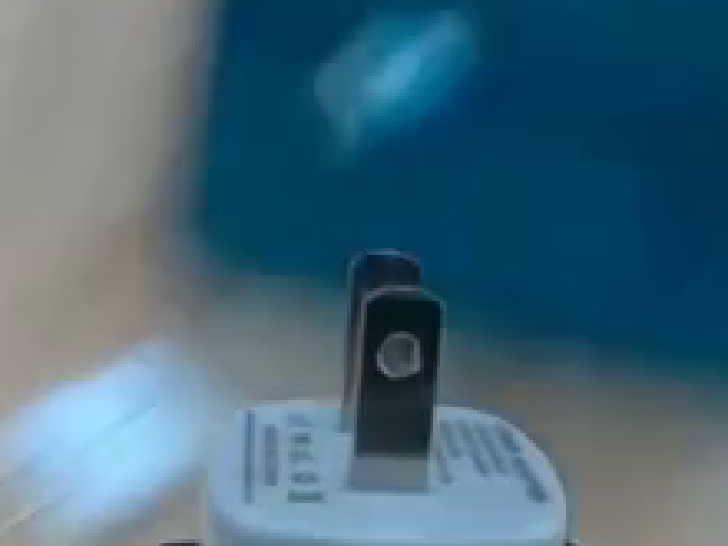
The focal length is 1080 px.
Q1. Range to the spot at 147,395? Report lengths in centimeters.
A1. approx. 32.2cm

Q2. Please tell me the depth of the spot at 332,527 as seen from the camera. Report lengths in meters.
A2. approx. 0.088m

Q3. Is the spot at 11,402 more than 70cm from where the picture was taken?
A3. no

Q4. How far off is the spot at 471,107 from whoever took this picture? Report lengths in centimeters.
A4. approx. 43.5cm

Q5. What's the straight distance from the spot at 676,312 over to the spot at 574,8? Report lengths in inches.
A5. approx. 6.5in

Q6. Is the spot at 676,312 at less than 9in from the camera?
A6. no

